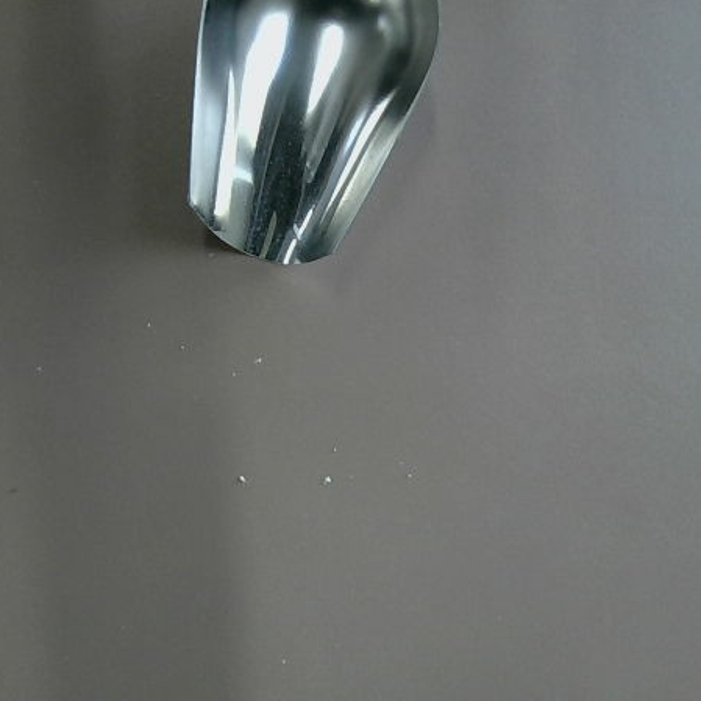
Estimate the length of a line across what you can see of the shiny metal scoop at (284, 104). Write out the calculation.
True size ≈ 9.2 cm
Opposite edges: (192, 100), (410, 111)
Size in pixels = √((410 − 192)² + (111 − 100)²) = 218 px
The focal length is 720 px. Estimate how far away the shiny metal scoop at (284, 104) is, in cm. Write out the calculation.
Depth = focal length × true size ÷ size in pixels = 720 × 9.2 ÷ 218 = 30.4 cm
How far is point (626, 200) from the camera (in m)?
0.337
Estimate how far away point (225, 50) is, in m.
0.302
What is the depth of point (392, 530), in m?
0.338
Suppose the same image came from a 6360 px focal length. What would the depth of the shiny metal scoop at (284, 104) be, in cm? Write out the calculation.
Depth = focal length × true size ÷ size in pixels = 6360 × 9.2 ÷ 218 = 268.4 cm
